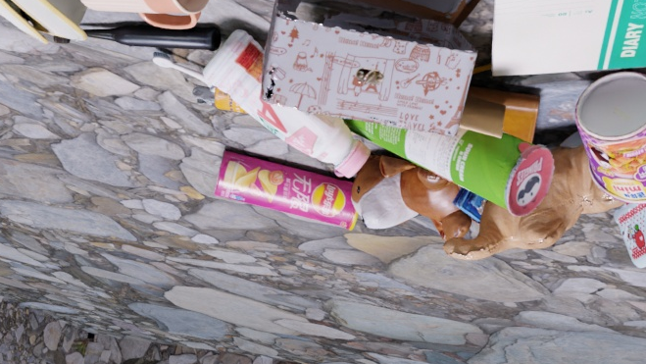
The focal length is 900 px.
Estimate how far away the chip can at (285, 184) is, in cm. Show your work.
Edges: (218, 172), (354, 206)
Actual size parallel to the image plane ~ 20.5 cm
Apparent size = sqrt((354 - 218)**2 + (206 - 172)**2) = 140 px
Depth = focal length * actual size / apparent size = 900 * 20.5 / 140 = 131.8 cm
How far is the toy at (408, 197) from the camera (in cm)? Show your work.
Edges: (351, 198), (471, 218)
Actual size parallel to the image plane ~ 15.9 cm
Apparent size = sqrt((471 - 351)**2 + (218 - 198)**2) = 122 px
Depth = focal length * actual size / apparent size = 900 * 15.9 / 122 = 117.3 cm
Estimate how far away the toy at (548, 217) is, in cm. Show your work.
Edges: (450, 255), (588, 157)
Actual size parallel to the image plane ~ 19.0 cm
Apparent size = sqrt((588 - 450)**2 + (255 - 157)**2) = 169 px
Depth = focal length * actual size / apparent size = 900 * 19.0 / 169 = 101.2 cm
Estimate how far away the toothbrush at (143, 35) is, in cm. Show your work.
Edges: (85, 33), (222, 38)
Actual size parallel to the image plane ~ 15.5 cm
Apparent size = sqrt((222 - 85)**2 + (38 - 33)**2) = 137 px
Depth = focal length * actual size / apparent size = 900 * 15.5 / 137 = 101.8 cm
